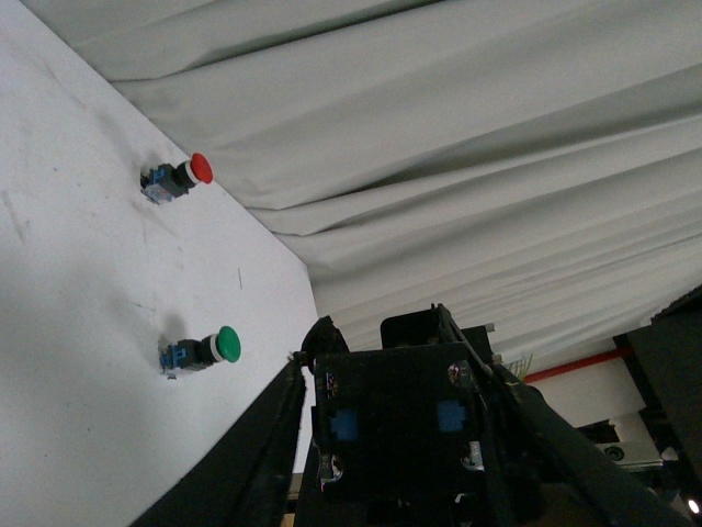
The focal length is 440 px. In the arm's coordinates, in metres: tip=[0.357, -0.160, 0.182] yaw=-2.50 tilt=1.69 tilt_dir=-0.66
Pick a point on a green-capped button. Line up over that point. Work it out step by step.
Green-capped button: at (202, 348)
Spot straight below the gripper: (390, 361)
Error right in the image ~ 0.062 m (as if seen from straight overhead; perspective puts the point's pixel left of the landing spot)
Error up in the image ~ 0.314 m
Image right, in the arm's axes = (cos(yaw), sin(yaw)) = (cos(-2.50), sin(-2.50)) = (-0.801, -0.598)
Image up, in the arm's axes = (-sin(yaw), cos(yaw)) = (0.598, -0.801)
Move = error right * image right + error up * image up = 0.062 * (-0.801, -0.598) + 0.314 * (0.598, -0.801) = (0.138, -0.289) m
New position = tip + move = (0.357, -0.160) + (0.138, -0.289) = (0.495, -0.449) m
Distance to move = sqrt(0.138**2 + (-0.289)**2) = 0.320 m
Lined up before moving (within 0.02 m)? 0.320 >= 0.02, so no
